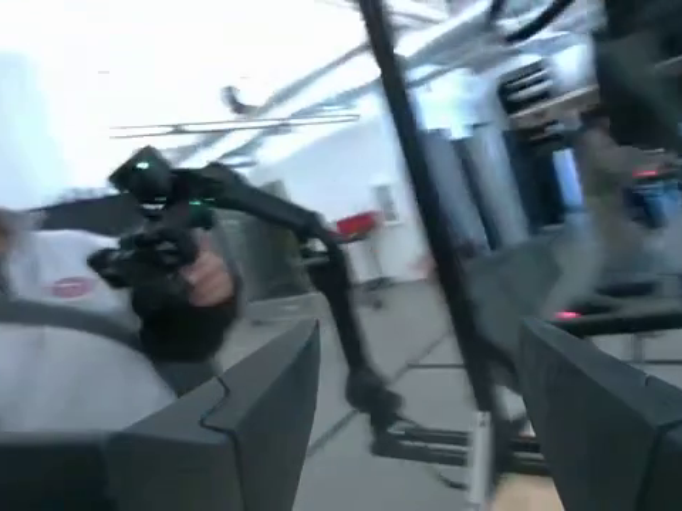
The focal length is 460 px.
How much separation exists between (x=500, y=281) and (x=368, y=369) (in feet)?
2.720

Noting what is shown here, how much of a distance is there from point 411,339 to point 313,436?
1427 mm

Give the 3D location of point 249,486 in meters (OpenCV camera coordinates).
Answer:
(-0.012, 0.031, 0.063)

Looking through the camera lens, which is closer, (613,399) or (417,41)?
(613,399)

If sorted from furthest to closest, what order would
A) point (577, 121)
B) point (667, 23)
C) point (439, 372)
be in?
point (439, 372) → point (577, 121) → point (667, 23)

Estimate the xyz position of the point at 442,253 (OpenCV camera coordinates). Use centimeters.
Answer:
(15.1, -0.3, 67.2)

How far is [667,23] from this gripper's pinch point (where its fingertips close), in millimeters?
239

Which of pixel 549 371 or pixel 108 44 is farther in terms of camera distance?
pixel 108 44

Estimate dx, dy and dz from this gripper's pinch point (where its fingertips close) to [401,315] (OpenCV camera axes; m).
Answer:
(0.623, 0.617, 4.708)

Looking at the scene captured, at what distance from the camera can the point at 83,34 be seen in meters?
3.308

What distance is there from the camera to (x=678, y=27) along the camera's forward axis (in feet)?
0.728

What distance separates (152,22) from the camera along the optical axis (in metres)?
3.508

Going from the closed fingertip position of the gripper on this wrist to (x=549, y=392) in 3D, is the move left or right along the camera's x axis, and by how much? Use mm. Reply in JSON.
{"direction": "right", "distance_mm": 21}

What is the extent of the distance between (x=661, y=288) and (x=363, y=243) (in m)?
4.817

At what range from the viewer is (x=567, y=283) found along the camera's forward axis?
1.248 m

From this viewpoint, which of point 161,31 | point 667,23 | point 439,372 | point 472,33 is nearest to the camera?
point 667,23

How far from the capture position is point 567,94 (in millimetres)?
267

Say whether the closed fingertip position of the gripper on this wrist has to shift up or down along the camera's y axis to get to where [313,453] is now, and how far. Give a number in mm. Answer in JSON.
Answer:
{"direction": "down", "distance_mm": 1098}

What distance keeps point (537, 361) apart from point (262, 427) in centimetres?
5.7

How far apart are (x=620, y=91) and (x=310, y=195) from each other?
5553mm

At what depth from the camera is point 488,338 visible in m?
0.670

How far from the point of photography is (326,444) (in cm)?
264.8

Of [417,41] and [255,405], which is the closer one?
[255,405]

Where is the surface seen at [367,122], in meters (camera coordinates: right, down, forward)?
(0.323, -1.583, 5.497)

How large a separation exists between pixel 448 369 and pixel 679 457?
128.08 inches

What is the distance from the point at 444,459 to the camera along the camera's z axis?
30.73 inches

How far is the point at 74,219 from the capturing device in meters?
2.212
